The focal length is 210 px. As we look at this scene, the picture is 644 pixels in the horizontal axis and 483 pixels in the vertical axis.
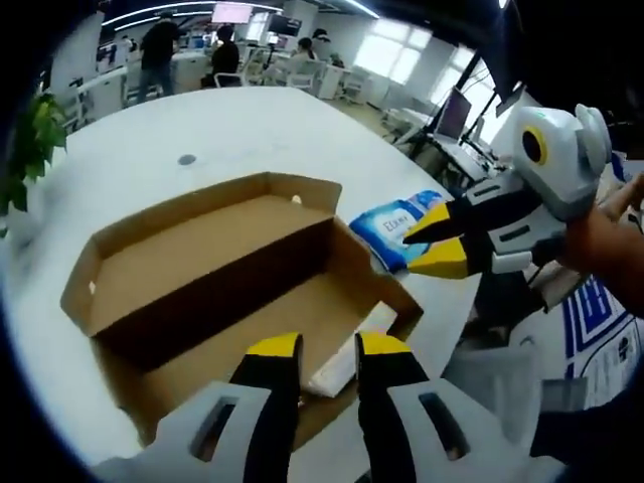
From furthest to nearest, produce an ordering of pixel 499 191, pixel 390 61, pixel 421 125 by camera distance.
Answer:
pixel 390 61
pixel 421 125
pixel 499 191

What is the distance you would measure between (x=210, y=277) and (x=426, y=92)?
5.018m

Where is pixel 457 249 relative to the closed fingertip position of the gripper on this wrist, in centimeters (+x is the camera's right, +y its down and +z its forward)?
(9.2, -4.4, 0.6)

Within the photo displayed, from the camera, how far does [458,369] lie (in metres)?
0.251

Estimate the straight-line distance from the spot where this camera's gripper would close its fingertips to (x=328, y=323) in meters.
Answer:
0.137

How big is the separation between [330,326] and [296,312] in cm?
4.6

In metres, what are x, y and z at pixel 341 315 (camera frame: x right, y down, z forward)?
(0.015, 0.098, 0.263)

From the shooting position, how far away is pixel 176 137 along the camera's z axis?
0.379m

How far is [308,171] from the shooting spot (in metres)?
0.442

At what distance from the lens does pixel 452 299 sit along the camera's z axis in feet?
1.162

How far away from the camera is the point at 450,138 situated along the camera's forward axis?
2.593ft

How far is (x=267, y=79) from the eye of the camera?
233.0 cm

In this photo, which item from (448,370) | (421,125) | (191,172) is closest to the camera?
(448,370)

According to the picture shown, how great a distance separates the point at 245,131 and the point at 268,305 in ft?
1.511

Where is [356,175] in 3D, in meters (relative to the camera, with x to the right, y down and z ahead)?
(0.065, -0.156, 0.498)

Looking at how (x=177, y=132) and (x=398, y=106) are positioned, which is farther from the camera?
(x=398, y=106)

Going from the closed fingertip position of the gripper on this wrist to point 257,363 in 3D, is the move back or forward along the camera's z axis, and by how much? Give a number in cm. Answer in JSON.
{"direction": "back", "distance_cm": 5.3}

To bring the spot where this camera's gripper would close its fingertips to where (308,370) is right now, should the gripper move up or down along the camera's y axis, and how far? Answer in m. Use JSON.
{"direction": "down", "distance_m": 0.096}

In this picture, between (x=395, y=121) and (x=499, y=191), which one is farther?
(x=395, y=121)

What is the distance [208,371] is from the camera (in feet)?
0.542

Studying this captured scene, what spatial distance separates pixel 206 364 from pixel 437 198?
53.8 cm

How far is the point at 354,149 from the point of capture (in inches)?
23.58

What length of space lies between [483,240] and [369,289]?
0.151 meters

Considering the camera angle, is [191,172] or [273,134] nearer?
[191,172]

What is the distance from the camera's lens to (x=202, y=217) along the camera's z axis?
0.259 meters

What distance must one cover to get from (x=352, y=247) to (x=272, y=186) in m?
0.174

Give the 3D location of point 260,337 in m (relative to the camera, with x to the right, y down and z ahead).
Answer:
(-0.079, 0.110, 0.212)
